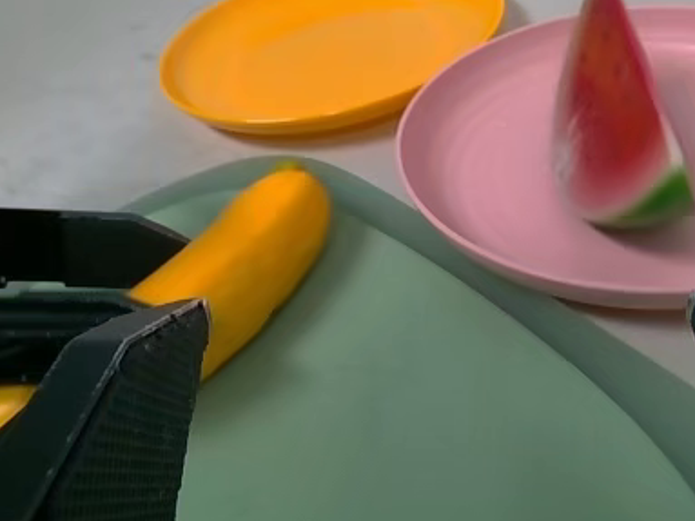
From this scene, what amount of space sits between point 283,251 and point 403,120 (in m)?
0.09

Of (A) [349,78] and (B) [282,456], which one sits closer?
(B) [282,456]

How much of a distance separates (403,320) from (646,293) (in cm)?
8.2

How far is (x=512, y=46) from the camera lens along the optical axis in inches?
13.57

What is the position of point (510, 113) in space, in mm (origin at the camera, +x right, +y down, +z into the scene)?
(74, -66, 319)

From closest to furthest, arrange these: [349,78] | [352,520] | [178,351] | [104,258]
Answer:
[178,351] < [352,520] < [104,258] < [349,78]

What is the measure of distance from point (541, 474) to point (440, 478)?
0.096ft

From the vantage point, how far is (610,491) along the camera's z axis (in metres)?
0.19

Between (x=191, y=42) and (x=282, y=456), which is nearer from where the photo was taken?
(x=282, y=456)

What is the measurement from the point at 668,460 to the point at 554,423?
0.03 meters

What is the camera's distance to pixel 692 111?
29.2cm

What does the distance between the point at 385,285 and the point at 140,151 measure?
194 mm

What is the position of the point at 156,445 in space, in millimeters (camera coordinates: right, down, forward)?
(-22, 21, 83)

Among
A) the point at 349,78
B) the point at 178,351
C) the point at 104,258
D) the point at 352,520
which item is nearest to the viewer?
the point at 178,351

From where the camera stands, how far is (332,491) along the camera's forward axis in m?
0.21

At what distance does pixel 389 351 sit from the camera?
245 mm

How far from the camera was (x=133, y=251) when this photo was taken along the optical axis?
0.27 m

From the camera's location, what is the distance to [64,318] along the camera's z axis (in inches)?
8.19

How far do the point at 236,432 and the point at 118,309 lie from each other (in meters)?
0.06

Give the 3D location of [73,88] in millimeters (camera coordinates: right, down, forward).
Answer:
(-181, -114, 481)

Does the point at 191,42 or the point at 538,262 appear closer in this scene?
the point at 538,262

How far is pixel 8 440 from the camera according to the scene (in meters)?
0.07

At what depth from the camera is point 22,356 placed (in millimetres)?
209
